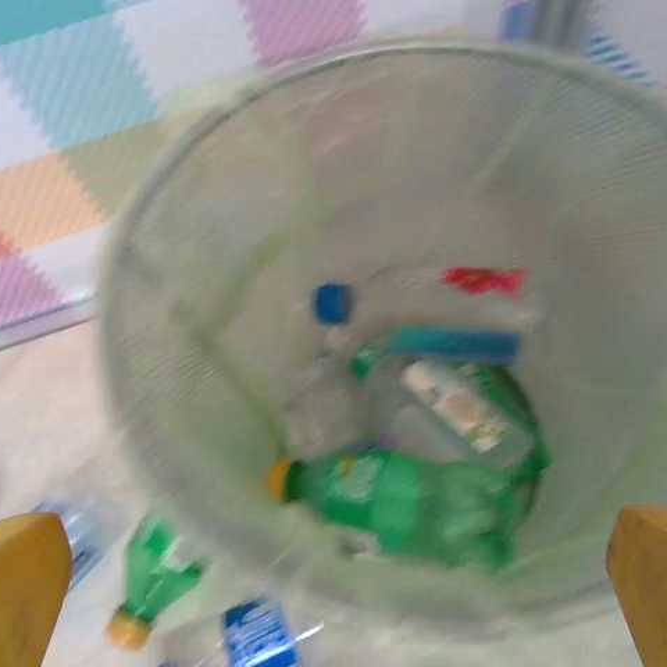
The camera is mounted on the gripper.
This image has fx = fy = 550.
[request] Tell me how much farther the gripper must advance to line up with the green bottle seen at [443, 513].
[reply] About 0.154 m.
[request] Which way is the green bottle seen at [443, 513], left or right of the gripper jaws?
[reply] Right.
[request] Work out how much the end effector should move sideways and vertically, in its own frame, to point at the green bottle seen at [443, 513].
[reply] 0.060 m to the right / 0.144 m down.
